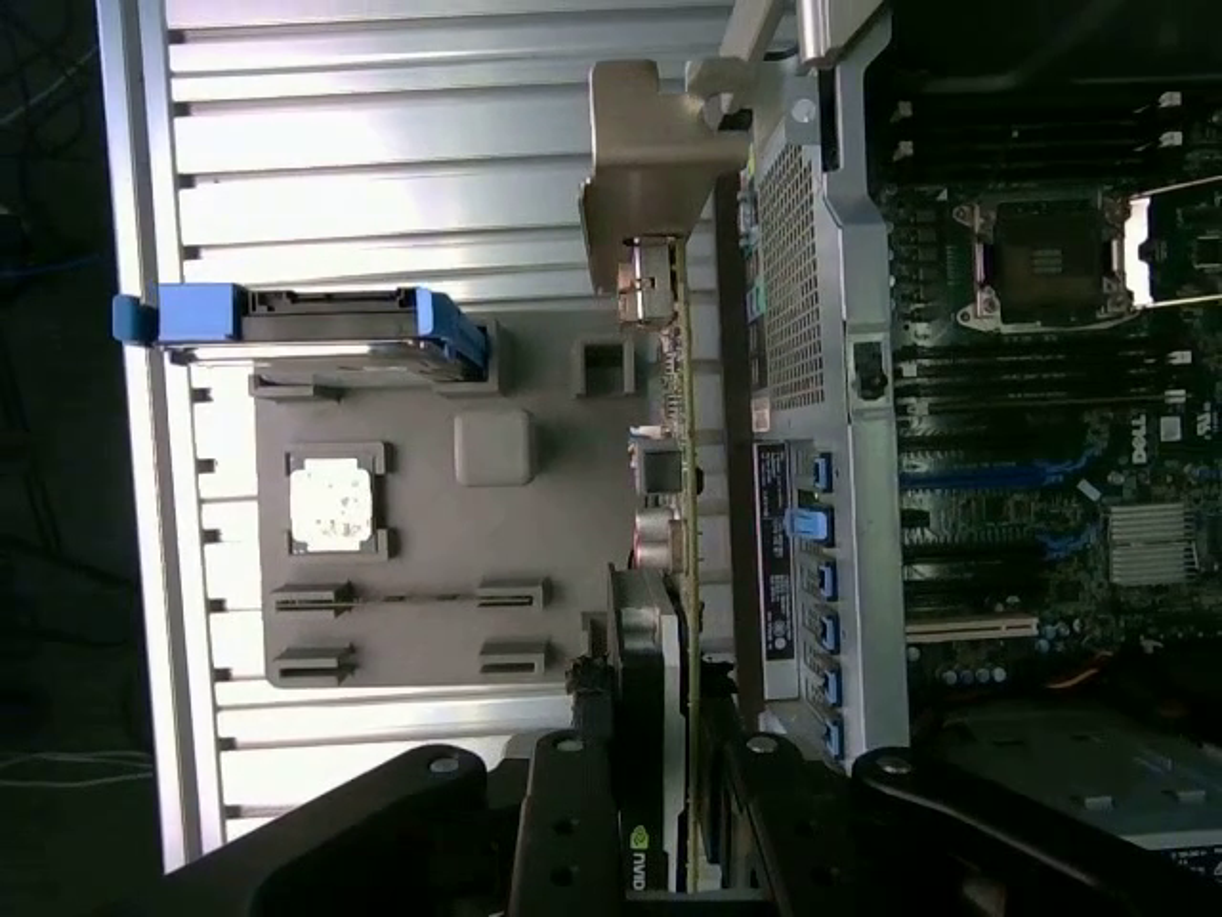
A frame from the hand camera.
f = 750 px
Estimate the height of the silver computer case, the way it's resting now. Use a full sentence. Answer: The silver computer case stands 0.157 metres high.
